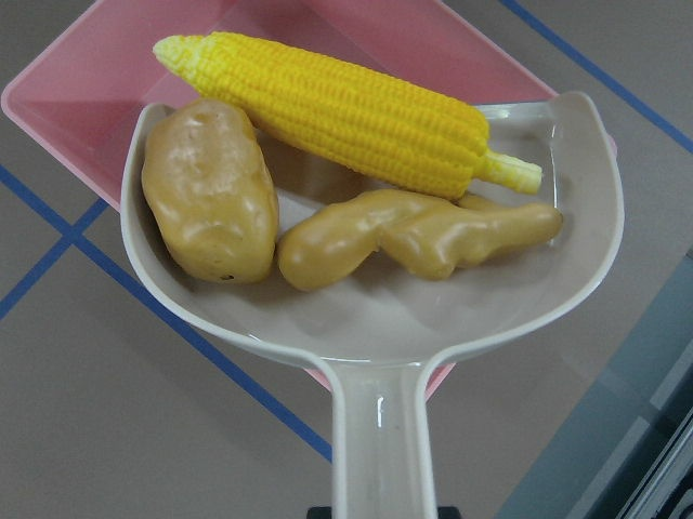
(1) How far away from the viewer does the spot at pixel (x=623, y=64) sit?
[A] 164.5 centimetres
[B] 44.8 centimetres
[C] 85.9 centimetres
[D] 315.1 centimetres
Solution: B
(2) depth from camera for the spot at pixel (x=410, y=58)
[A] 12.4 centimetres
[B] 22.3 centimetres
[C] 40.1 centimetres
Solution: C
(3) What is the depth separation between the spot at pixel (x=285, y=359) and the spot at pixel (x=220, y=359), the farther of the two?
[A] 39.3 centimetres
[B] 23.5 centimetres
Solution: B
